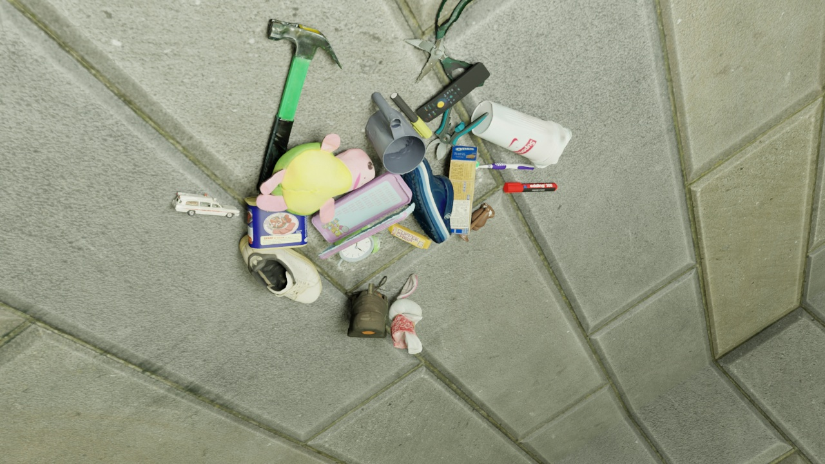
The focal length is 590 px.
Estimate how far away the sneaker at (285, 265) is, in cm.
121.8
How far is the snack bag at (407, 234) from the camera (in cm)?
129.9
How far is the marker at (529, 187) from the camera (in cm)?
138.9
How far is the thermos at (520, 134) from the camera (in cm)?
122.2
